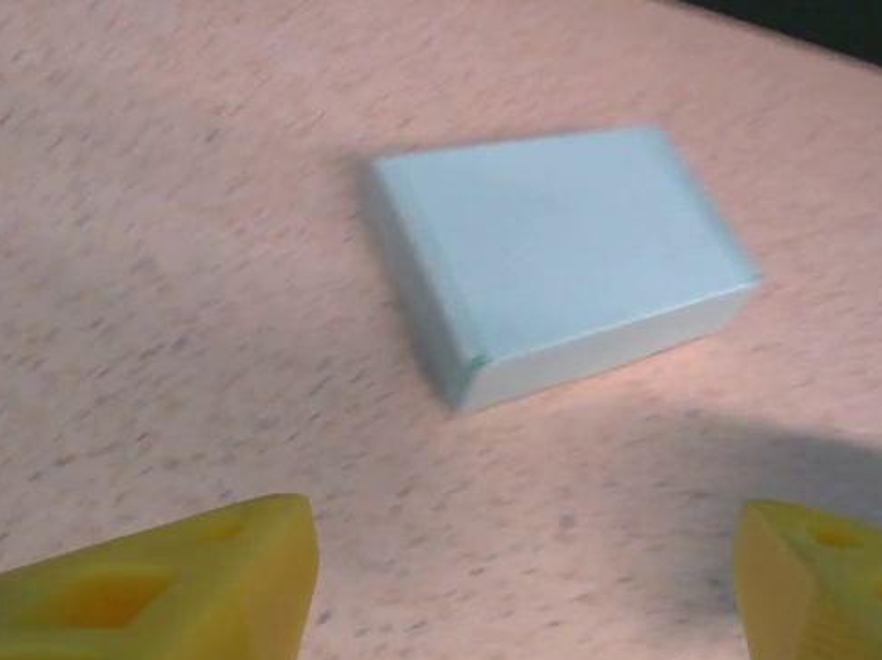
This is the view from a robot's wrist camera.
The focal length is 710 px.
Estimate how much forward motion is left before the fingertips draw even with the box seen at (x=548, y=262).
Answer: 19 centimetres
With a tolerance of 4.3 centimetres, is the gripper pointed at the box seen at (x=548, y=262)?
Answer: No
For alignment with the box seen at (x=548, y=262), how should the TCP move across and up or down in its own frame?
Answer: 1 centimetre to the right, then 5 centimetres down
